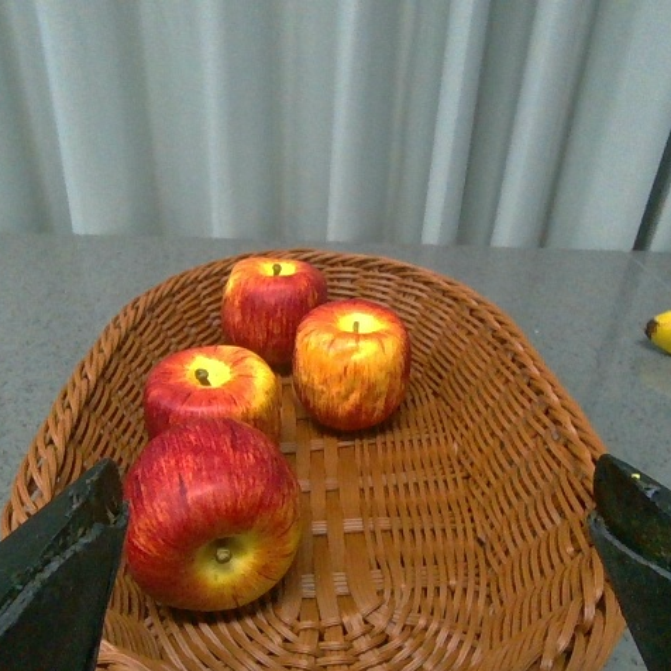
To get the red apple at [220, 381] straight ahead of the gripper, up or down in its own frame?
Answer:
down
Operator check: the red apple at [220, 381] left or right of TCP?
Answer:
left
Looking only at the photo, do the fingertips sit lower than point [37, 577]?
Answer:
no
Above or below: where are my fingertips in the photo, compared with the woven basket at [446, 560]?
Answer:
above
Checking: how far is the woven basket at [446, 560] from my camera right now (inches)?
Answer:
about 9.9 in
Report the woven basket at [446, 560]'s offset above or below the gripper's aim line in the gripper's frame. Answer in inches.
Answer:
down by 5.5 in
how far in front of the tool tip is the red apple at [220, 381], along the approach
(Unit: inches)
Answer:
about 5.8 in
